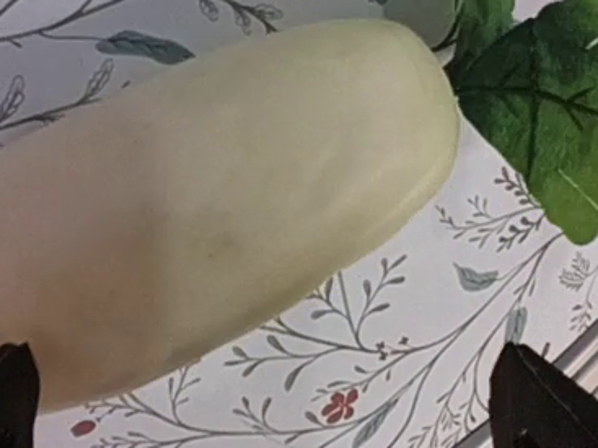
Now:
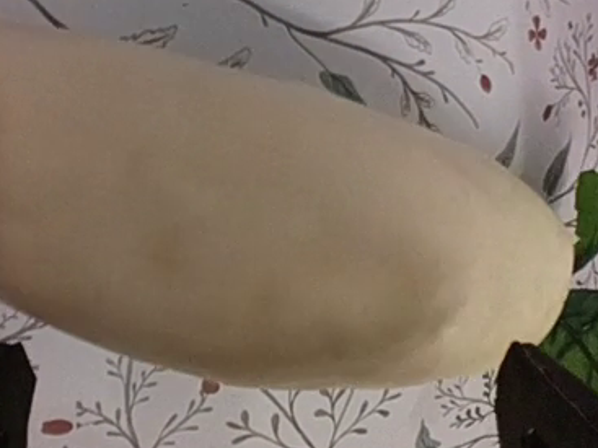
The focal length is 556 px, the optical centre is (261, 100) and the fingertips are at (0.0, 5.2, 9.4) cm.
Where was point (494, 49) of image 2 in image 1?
out of view
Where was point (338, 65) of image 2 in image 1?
[110, 28]
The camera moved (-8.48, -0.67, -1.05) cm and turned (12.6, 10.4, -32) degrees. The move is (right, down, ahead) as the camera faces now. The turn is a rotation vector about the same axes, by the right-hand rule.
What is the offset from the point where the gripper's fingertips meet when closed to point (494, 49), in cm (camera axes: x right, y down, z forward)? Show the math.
Match in image 1: out of view, so can't triangulate
Estimated depth ≈ 20.0 cm
Right of the camera ≈ 8.9 cm
Down from the camera ≈ -1.9 cm
From the fingertips = (right, down, depth) − fingertips = (8.9, -1.9, 20.0) − (0.0, 5.2, 9.4) = (8.9, -7.1, 10.6) cm
If I closed now, would that point be between the fingertips? no
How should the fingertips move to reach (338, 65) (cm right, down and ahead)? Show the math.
Match in image 1: (110, 28)
Lens distortion: small
Without the rotation = (110, 28) rotated by (-12.6, -10.4, 32) degrees = (36, 44)
Disparity in x = 36 − 338 = -302 px
Pixels from centre = 36 − 261 = -225 px
Depth = (focal length × move right − pixels from centre × move ahead) ÷ disparity = (556 × (-8.48) − (-225) × (-1.05)) ÷ (-302) = (-4714.88 − 236.25) ÷ (-302) = -4951.13 ÷ (-302) = 16.4 cm
Right of the camera = (x − centre x) × depth ÷ focal length = (338 − 261) × 16.4 ÷ 556 = 2.3 cm
Down from the camera = (y − centre y) × depth ÷ focal length = (65 − 100) × 16.4 ÷ 556 = -1.0 cm
From the fingertips = (right, down, depth) − fingertips = (2.3, -1.0, 16.4) − (0.0, 5.2, 9.4) = (2.3, -6.2, 7.0) cm
If I closed now, would that point be between the fingertips? no
